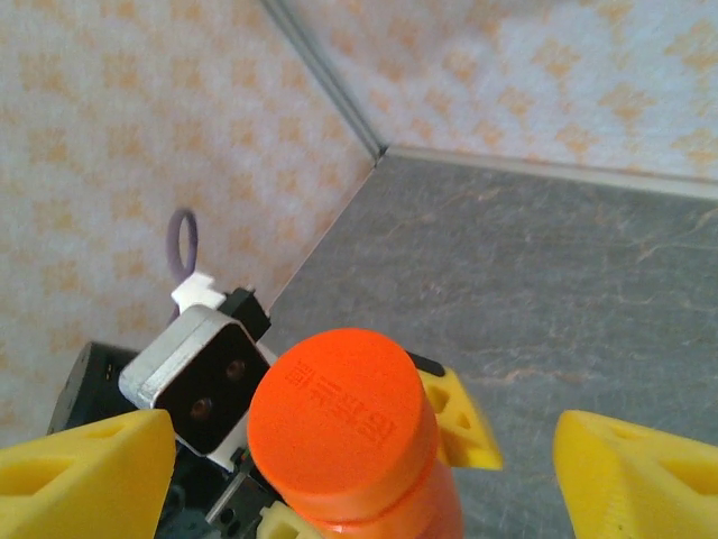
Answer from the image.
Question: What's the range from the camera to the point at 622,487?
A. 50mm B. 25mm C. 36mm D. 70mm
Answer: D

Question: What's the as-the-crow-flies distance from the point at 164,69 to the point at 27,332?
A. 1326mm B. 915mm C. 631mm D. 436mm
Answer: D

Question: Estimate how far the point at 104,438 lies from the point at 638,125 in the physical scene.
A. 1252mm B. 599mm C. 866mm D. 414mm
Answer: B

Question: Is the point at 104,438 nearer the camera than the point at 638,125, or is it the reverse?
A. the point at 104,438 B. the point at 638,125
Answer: A

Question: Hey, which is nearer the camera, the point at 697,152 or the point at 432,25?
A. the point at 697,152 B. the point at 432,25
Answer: A

